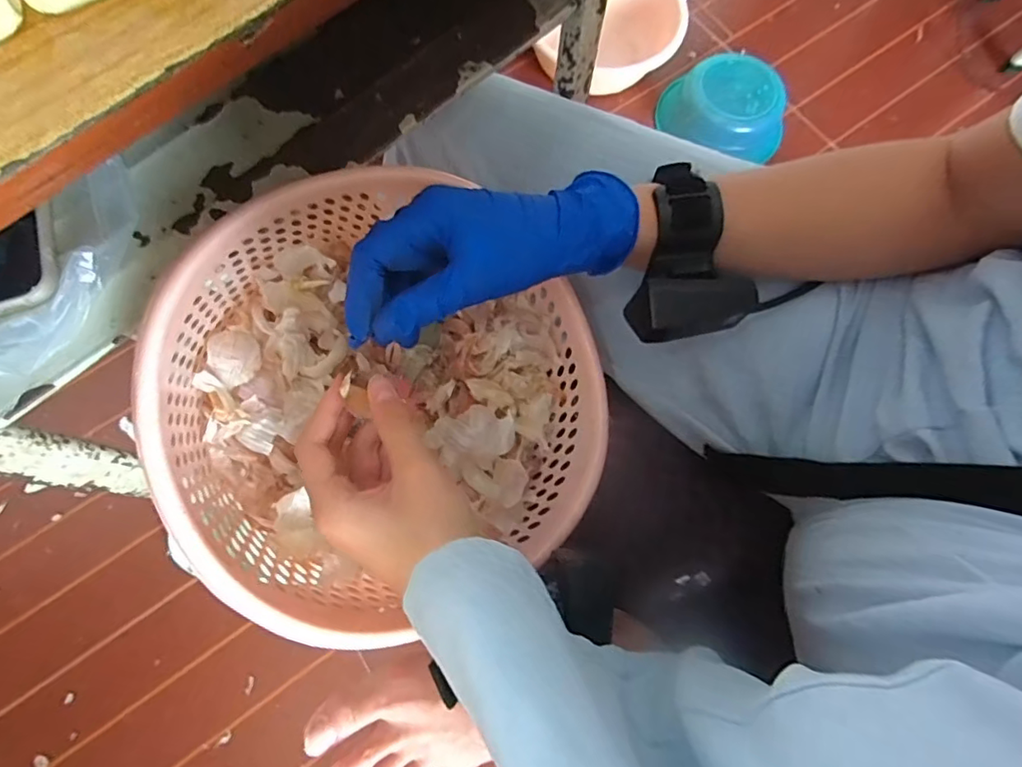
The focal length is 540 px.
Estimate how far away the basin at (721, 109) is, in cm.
99.7
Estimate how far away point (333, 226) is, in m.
0.302
